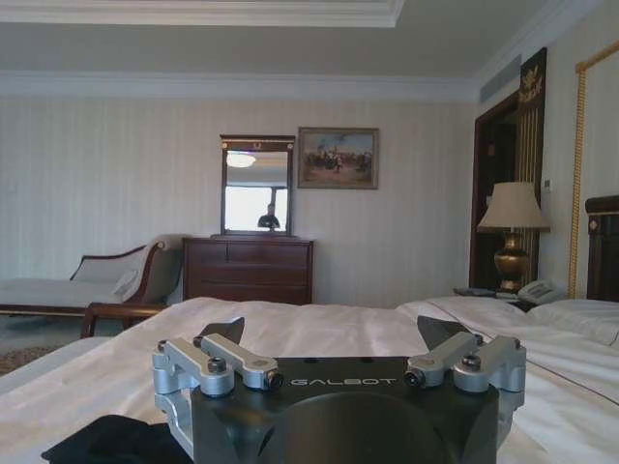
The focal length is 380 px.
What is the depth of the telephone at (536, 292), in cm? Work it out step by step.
True span: about 20.3 cm
Endpoints: (519, 297), (556, 288)
Apparent span = sqrt((556 - 519)^2 + (297 - 288)^2) = 38 px
Depth = focal length * true span / apparent span = 380 * 20.3 / 38 = 203.0 cm
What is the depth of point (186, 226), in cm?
375.2
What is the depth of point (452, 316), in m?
1.360
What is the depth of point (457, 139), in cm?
369.9
